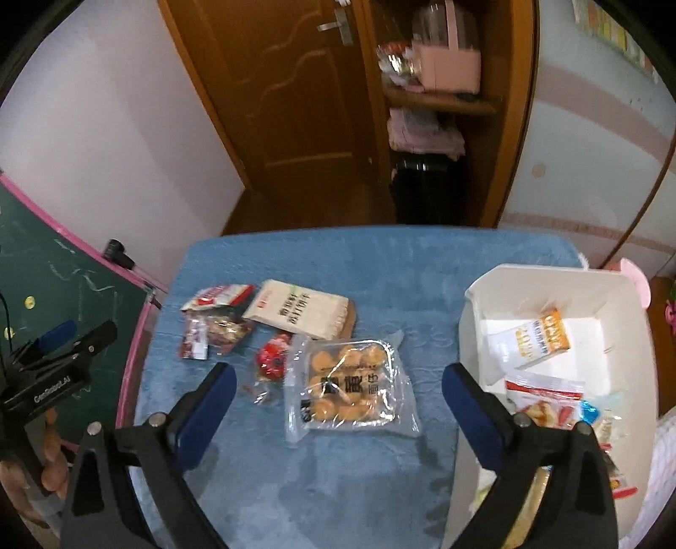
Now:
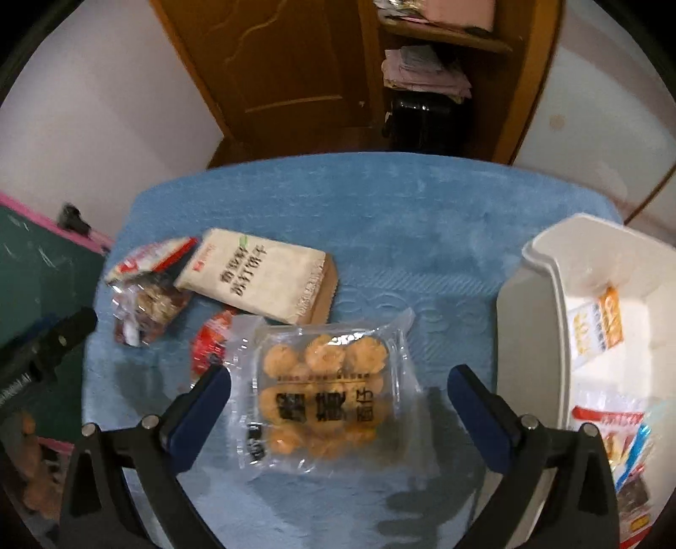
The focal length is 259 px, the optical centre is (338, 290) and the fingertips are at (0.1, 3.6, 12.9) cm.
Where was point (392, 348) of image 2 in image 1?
[388, 351]
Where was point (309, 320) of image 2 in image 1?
[339, 337]
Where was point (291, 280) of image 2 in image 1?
[326, 315]
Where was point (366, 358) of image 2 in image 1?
[373, 356]
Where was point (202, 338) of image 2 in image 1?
[268, 350]
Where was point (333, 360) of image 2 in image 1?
[355, 358]
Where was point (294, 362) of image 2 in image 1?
[331, 361]
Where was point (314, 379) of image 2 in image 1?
[344, 369]
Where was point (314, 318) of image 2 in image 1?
[343, 336]
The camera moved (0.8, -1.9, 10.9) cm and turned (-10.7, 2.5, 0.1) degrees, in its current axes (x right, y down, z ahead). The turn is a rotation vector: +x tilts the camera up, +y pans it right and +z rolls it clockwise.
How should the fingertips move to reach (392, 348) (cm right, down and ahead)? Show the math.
In image 1: (388, 351)
Lens distortion: small
Without the rotation = (388, 351) rotated by (10.7, -2.5, -0.1) degrees = (375, 301)
Parallax in y = 301 - 348 = -47 px
Pixels from centre = 301 - 290 = 11 px
Depth = (focal length * move down - pixels from centre * move ahead) / parallax = (259 * (-1.9) - 11 * 10.9) / (-47) = (-492.1 - 119.9) / (-47) = -612 / (-47) = 13.0 cm
Right of the camera = (x - centre x) * depth / focal length = (392 - 338) * 13.0 / 259 = 2.7 cm
Down from the camera = (y - centre y) * depth / focal length = (348 - 290) * 13.0 / 259 = 2.9 cm
Offset = (right, down, depth) - fingertips = (2.7, 2.9, 13.0) - (0.1, 3.6, 12.9) = (2.6, -0.7, 0.1) cm
Between the fingers? maybe
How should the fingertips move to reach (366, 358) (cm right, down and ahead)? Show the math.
In image 1: (373, 356)
Lens distortion: small
Without the rotation = (373, 356) rotated by (10.7, -2.5, -0.1) degrees = (361, 306)
Parallax in y = 306 - 358 = -52 px
Pixels from centre = 306 - 290 = 16 px
Depth = (focal length * move down - pixels from centre * move ahead) / parallax = (259 * (-1.9) - 16 * 10.9) / (-52) = (-492.1 - 174.4) / (-52) = -666.5 / (-52) = 12.8 cm
Right of the camera = (x - centre x) * depth / focal length = (366 - 338) * 12.8 / 259 = 1.4 cm
Down from the camera = (y - centre y) * depth / focal length = (358 - 290) * 12.8 / 259 = 3.4 cm
Offset = (right, down, depth) - fingertips = (1.4, 3.4, 12.8) - (0.1, 3.6, 12.9) = (1.3, -0.2, -0.1) cm
Between the fingers? yes
